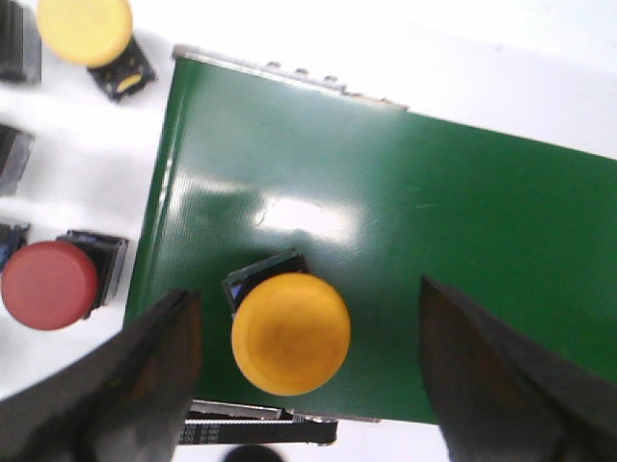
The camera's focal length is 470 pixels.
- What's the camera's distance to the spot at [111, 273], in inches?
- approximately 9.9in
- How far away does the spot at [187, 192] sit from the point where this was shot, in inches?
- approximately 8.4in
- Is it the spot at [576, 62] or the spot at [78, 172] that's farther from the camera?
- the spot at [576, 62]
